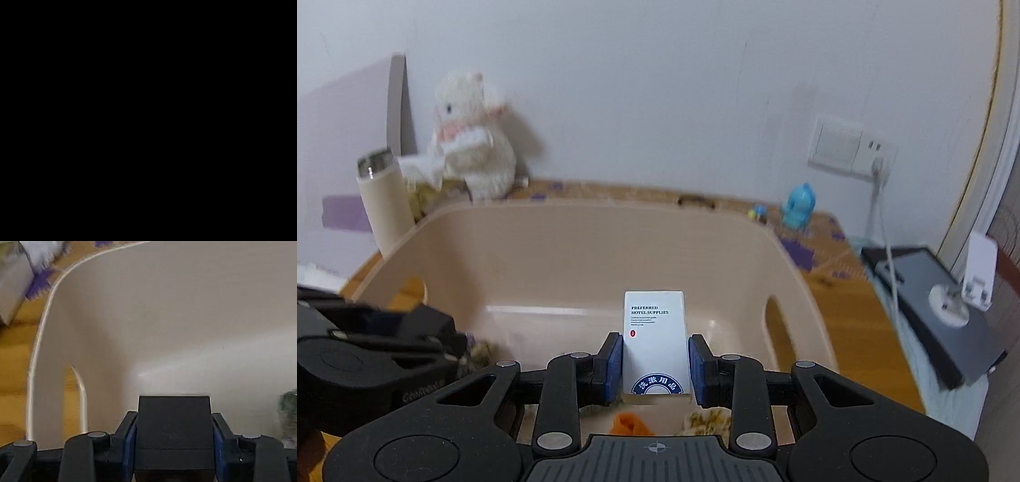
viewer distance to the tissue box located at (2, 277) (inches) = 14.1
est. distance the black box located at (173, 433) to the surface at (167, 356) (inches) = 6.2
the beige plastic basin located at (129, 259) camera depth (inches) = 8.6
